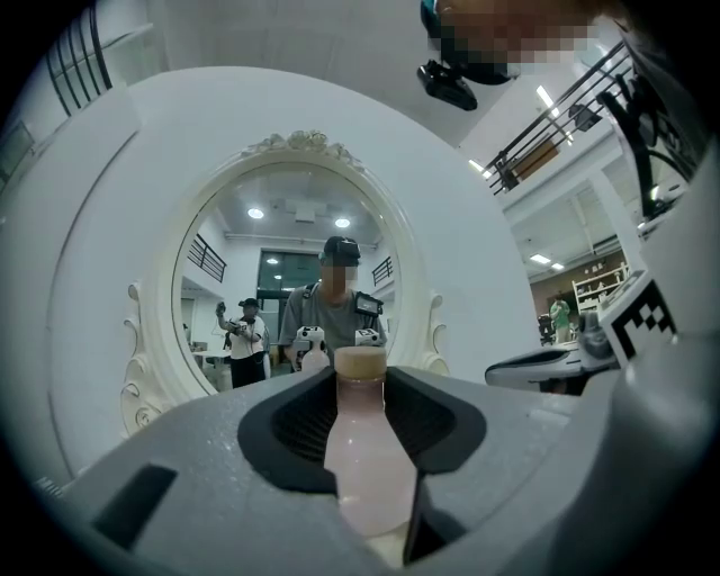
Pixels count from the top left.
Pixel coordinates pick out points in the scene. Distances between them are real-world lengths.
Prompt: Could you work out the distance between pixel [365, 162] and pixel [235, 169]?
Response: 33.1 cm

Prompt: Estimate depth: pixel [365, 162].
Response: 41.5 cm

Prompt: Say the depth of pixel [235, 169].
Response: 28.7 cm

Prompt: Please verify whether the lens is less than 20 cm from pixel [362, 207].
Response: No

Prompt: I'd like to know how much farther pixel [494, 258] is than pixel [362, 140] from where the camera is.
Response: 7.7 cm

